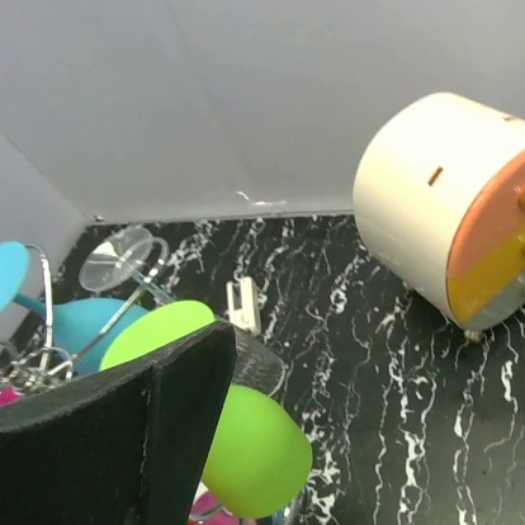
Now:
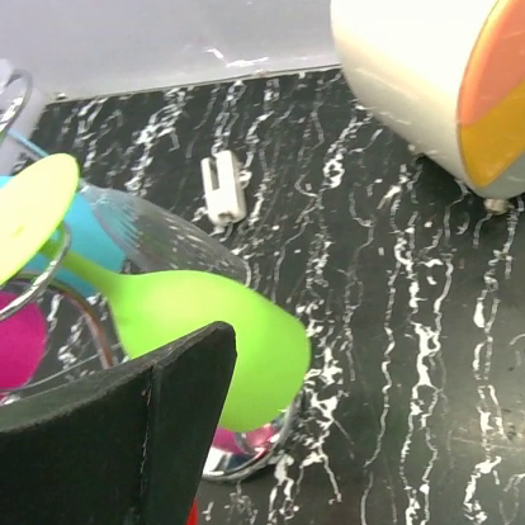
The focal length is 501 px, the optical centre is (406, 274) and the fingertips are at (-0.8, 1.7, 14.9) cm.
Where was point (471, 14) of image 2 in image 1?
[458, 204]
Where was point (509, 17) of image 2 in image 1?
[485, 206]
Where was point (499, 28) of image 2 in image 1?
[477, 213]
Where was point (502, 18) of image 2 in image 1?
[480, 207]
